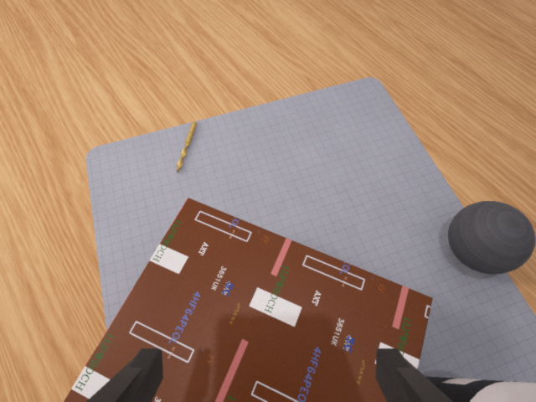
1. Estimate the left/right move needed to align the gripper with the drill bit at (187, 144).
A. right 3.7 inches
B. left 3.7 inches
B.
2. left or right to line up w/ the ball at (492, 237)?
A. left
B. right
B.
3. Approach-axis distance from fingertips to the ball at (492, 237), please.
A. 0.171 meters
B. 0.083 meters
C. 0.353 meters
A.
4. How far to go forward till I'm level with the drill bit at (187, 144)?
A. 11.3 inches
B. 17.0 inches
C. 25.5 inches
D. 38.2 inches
A.
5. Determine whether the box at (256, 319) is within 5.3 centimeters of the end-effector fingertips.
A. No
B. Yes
A.
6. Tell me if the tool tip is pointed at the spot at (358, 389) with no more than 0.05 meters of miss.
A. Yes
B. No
B.
